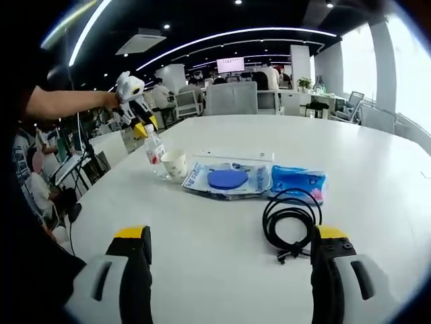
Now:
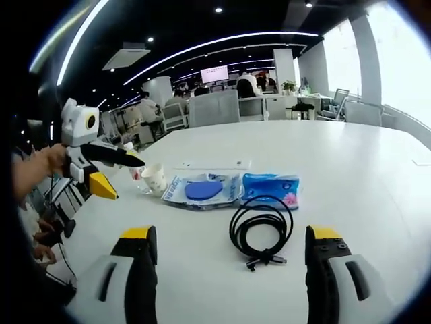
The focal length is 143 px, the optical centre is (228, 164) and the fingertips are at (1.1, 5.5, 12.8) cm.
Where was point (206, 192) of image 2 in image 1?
[231, 182]
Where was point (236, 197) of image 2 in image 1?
[264, 188]
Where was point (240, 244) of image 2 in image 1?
[270, 235]
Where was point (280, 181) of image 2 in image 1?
[307, 176]
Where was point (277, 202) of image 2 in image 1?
[307, 196]
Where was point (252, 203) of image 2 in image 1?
[282, 196]
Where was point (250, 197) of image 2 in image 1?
[279, 189]
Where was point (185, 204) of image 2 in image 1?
[209, 193]
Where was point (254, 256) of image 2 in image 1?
[285, 248]
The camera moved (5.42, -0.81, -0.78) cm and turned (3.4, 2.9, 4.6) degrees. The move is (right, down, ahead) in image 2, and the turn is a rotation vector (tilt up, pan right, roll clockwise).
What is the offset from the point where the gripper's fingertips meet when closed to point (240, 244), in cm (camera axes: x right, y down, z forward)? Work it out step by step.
Same point in image 1: (270, 235)
Lens distortion: too large to triangulate
Depth by eye ≈ 23.3 cm
Right of the camera ≈ 2.2 cm
Down from the camera ≈ 14.5 cm
Offset = (right, down, depth) − fingertips = (2.2, 14.5, 23.3) − (1.1, 5.5, 12.8) = (1.1, 9.0, 10.5) cm
Between the fingers? no
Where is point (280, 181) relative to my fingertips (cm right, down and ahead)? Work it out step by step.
Same point in image 1: (307, 176)
Lens distortion: too large to triangulate
Depth by eye ≈ 31.5 cm
Right of the camera ≈ 12.1 cm
Down from the camera ≈ 4.0 cm
Offset = (right, down, depth) − fingertips = (12.1, 4.0, 31.5) − (1.1, 5.5, 12.8) = (11.0, -1.5, 18.7) cm
Between the fingers? no
